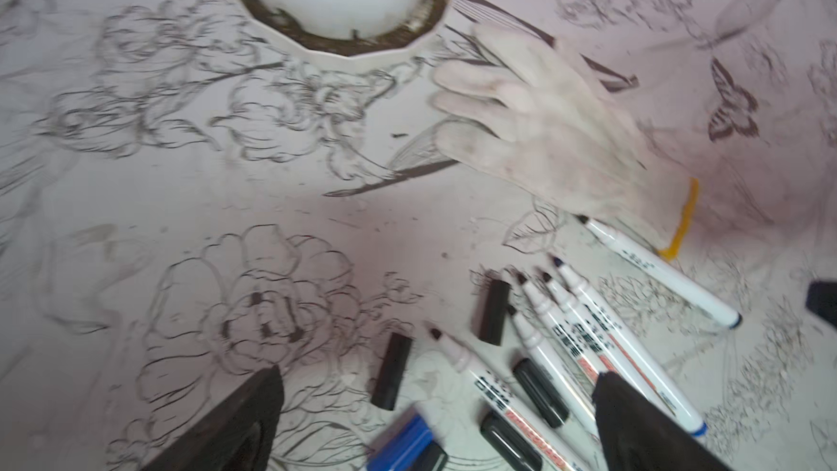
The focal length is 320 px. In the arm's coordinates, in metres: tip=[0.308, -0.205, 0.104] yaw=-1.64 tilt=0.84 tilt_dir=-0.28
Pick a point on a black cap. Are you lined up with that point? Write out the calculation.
Black cap: pixel (398, 345)
Spot straight below the gripper: (405, 363)
Error right in the image ≈ -0.004 m
Error up in the image ≈ 0.008 m
Image right, in the arm's axes = (cos(yaw), sin(yaw)) = (cos(-1.64), sin(-1.64)) = (-0.069, -0.998)
Image up, in the arm's axes = (-sin(yaw), cos(yaw)) = (0.998, -0.069)
Move = error right * image right + error up * image up = -0.004 * (-0.069, -0.998) + 0.008 * (0.998, -0.069) = (0.008, 0.003) m
Target = tip + move = (0.308, -0.205) + (0.008, 0.003) = (0.316, -0.202) m
Distance to move = sqrt(0.008^2 + 0.003^2) = 0.009 m
Lined up (within 0.02 m)? 0.009 < 0.02, so yes
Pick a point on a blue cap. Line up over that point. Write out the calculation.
Blue cap: pixel (398, 454)
Spot straight below the gripper: (405, 363)
Error right in the image ≈ -0.002 m
Error up in the image ≈ -0.039 m
Image right, in the arm's axes = (cos(yaw), sin(yaw)) = (cos(-1.64), sin(-1.64)) = (-0.069, -0.998)
Image up, in the arm's axes = (-sin(yaw), cos(yaw)) = (0.998, -0.069)
Move = error right * image right + error up * image up = -0.002 * (-0.069, -0.998) + (-0.039) * (0.998, -0.069) = (-0.039, 0.005) m
Target = tip + move = (0.308, -0.205) + (-0.039, 0.005) = (0.269, -0.200) m
Distance to move = sqrt((-0.039)^2 + 0.005^2) = 0.039 m
Lined up before the move (within 0.02 m)? 0.039 >= 0.02, so no
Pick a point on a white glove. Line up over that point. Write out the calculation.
White glove: pixel (567, 148)
Spot straight below the gripper: (405, 363)
Error right in the image ≈ 0.115 m
Error up in the image ≈ 0.133 m
Image right, in the arm's axes = (cos(yaw), sin(yaw)) = (cos(-1.64), sin(-1.64)) = (-0.069, -0.998)
Image up, in the arm's axes = (-sin(yaw), cos(yaw)) = (0.998, -0.069)
Move = error right * image right + error up * image up = 0.115 * (-0.069, -0.998) + 0.133 * (0.998, -0.069) = (0.125, -0.124) m
Target = tip + move = (0.308, -0.205) + (0.125, -0.124) = (0.433, -0.329) m
Distance to move = sqrt(0.125^2 + (-0.124)^2) = 0.176 m
Lined up before the move (within 0.02 m)? 0.176 >= 0.02, so no
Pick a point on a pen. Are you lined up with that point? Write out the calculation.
Pen: pixel (608, 235)
Spot straight below the gripper: (405, 363)
Error right in the image ≈ 0.138 m
Error up in the image ≈ 0.073 m
Image right, in the arm's axes = (cos(yaw), sin(yaw)) = (cos(-1.64), sin(-1.64)) = (-0.069, -0.998)
Image up, in the arm's axes = (-sin(yaw), cos(yaw)) = (0.998, -0.069)
Move = error right * image right + error up * image up = 0.138 * (-0.069, -0.998) + 0.073 * (0.998, -0.069) = (0.063, -0.143) m
Target = tip + move = (0.308, -0.205) + (0.063, -0.143) = (0.371, -0.348) m
Distance to move = sqrt(0.063^2 + (-0.143)^2) = 0.156 m
Lined up (within 0.02 m)? 0.156 >= 0.02, so no
